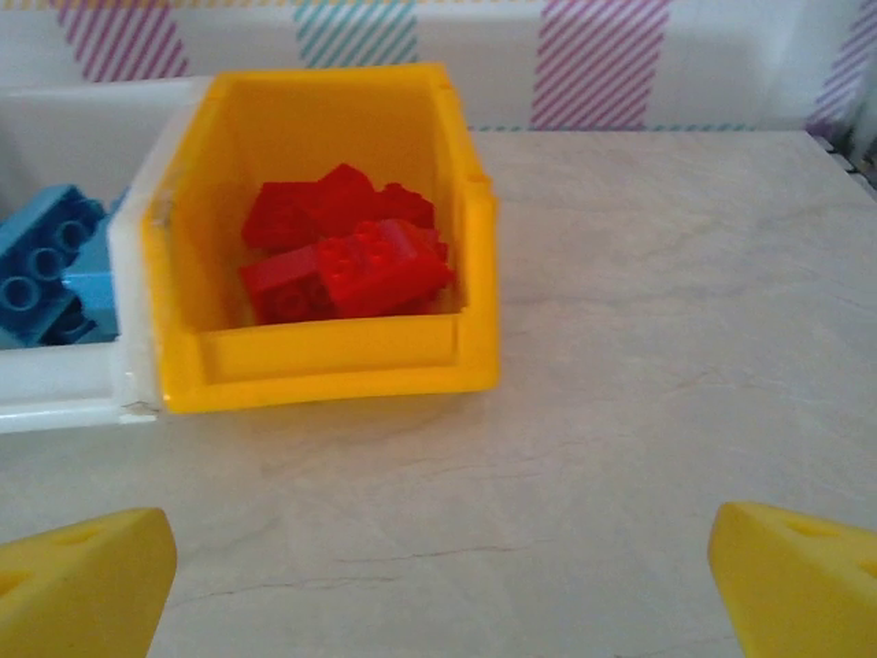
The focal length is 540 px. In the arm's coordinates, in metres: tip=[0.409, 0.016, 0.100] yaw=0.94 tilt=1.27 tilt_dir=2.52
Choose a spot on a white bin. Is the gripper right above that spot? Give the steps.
White bin: at (55, 403)
Going straight down, the gripper lands: below the image
Offset right in the image ≈ -0.131 m
Offset up in the image ≈ 0.073 m
Image right, in the arm's axes = (cos(yaw), sin(yaw)) = (cos(0.94), sin(0.94)) = (0.590, 0.808)
Image up, in the arm's axes = (-sin(yaw), cos(yaw)) = (-0.808, 0.590)
Move = offset right × image right + offset up × image up = -0.131 × (0.590, 0.808) + 0.073 × (-0.808, 0.590) = (-0.136, -0.063) m
Goal = tip + move = (0.409, 0.016) + (-0.136, -0.063) = (0.273, -0.047) m
Distance to move = √((-0.136)² + (-0.063)²) = 0.150 m
Lined up (within 0.02 m)? 0.150 ≥ 0.02, so no
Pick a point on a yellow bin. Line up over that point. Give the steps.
Yellow bin: at (330, 362)
Going straight down, the gripper lands: below the image
Offset right in the image ≈ -0.038 m
Offset up in the image ≈ 0.087 m
Image right, in the arm's axes = (cos(yaw), sin(yaw)) = (cos(0.94), sin(0.94)) = (0.590, 0.808)
Image up, in the arm's axes = (-sin(yaw), cos(yaw)) = (-0.808, 0.590)
Move = offset right × image right + offset up × image up = -0.038 × (0.590, 0.808) + 0.087 × (-0.808, 0.590) = (-0.093, 0.021) m
Goal = tip + move = (0.409, 0.016) + (-0.093, 0.021) = (0.316, 0.037) m
Distance to move = √((-0.093)² + 0.021²) = 0.095 m
Lined up to begin with (within 0.02 m)? 0.095 ≥ 0.02, so no
